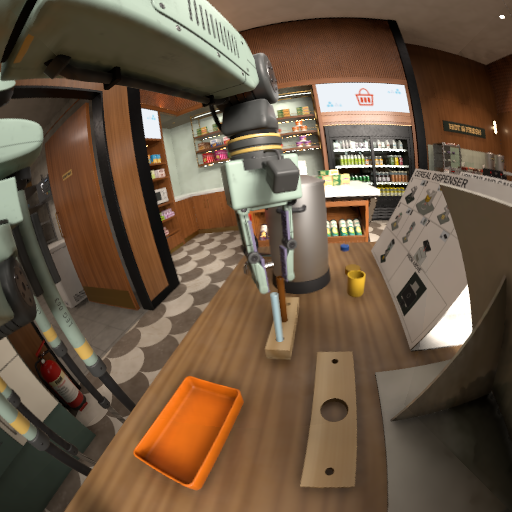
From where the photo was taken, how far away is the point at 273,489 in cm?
13.8

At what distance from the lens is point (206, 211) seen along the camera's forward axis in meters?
4.236

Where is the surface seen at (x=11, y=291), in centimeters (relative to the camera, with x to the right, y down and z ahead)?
(-32.4, 4.7, 15.6)

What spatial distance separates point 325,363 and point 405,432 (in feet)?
0.531

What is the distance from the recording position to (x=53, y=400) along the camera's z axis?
0.557 metres

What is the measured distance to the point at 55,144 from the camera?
1442mm

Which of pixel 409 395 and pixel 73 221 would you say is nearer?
pixel 409 395

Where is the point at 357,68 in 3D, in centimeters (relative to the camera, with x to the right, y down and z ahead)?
(169.9, -313.9, 243.7)

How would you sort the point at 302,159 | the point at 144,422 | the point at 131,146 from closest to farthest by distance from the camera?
the point at 144,422 → the point at 131,146 → the point at 302,159

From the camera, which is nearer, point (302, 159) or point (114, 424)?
point (114, 424)

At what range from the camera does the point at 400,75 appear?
224.6cm

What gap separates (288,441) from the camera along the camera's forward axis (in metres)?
0.196

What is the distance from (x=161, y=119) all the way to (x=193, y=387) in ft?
15.057

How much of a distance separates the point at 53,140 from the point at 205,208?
10.042ft

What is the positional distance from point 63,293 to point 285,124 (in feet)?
15.243

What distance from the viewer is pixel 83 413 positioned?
0.840m

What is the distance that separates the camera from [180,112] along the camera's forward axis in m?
3.477

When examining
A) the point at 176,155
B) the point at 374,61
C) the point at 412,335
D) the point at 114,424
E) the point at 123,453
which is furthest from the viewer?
the point at 176,155

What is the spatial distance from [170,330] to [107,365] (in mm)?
625

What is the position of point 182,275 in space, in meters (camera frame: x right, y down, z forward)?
(-0.928, 0.246, 2.659)

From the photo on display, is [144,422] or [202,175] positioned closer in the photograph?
[144,422]

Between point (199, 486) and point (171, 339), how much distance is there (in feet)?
5.217

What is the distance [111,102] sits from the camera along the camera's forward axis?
1318mm
